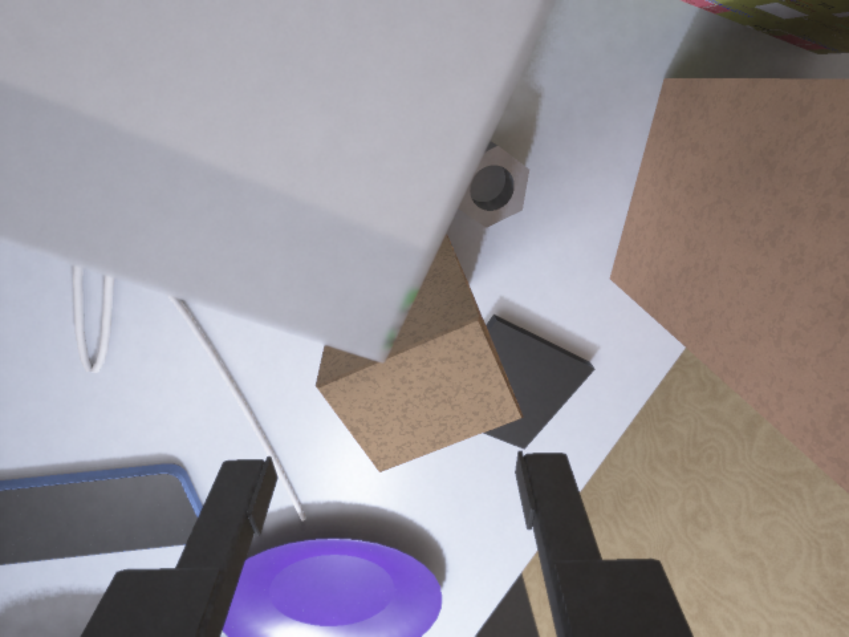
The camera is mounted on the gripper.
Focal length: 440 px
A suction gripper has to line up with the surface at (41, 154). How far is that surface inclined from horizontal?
0°
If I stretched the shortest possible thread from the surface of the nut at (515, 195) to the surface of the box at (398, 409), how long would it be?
1 cm
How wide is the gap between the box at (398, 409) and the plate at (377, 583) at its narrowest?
17 cm
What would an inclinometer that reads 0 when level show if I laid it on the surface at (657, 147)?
90°
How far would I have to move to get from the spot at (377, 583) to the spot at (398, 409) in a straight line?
29 cm
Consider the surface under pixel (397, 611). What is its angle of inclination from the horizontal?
23°
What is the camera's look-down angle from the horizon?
61°
